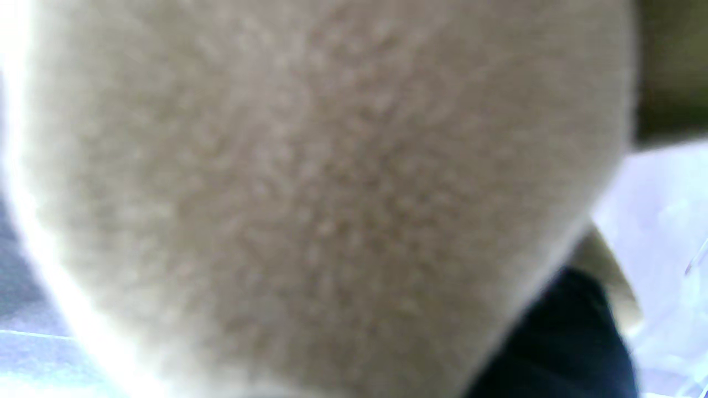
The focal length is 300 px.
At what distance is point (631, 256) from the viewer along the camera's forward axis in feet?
1.528

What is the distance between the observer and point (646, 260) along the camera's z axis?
1.586ft

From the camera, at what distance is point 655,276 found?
50.7 centimetres

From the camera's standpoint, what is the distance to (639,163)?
407 mm

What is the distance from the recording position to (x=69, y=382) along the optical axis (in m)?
0.230

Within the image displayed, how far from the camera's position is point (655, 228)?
46.8cm

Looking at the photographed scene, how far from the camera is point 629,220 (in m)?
0.437

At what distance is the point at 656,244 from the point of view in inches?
18.92

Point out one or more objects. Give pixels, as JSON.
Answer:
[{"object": "pillowcase", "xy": [310, 194]}]
